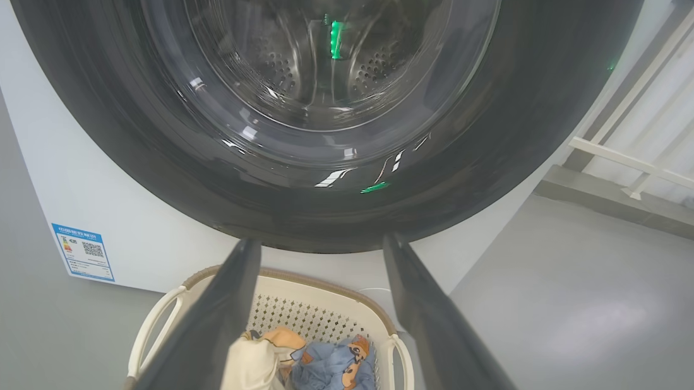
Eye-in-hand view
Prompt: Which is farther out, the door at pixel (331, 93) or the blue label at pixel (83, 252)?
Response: The farther one is the blue label.

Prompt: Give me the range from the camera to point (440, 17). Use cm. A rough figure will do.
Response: I'd say 29 cm.

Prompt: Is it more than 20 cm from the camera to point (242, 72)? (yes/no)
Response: Yes.

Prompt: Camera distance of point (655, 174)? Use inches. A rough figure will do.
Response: Somewhere near 57 in.

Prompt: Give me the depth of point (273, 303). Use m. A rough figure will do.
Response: About 0.46 m.

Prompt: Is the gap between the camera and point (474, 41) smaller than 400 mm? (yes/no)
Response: Yes.

